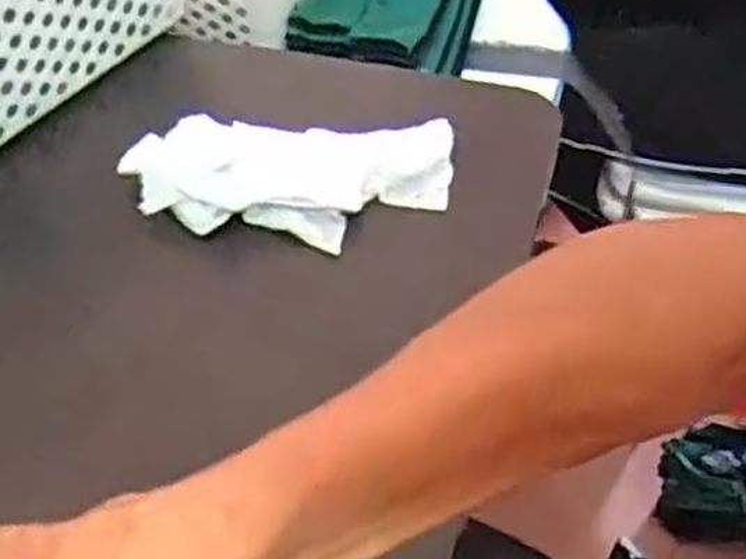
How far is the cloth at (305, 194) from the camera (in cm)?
48.8
